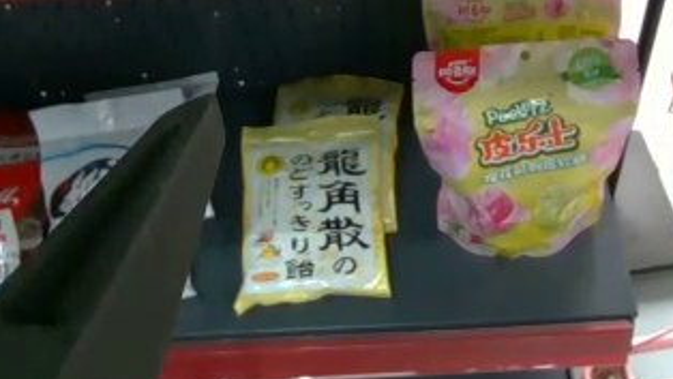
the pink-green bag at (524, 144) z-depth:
53.8 cm
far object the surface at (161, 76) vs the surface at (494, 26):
the surface at (161, 76)
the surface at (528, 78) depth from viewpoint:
51.5 cm
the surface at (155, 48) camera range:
74.8 cm
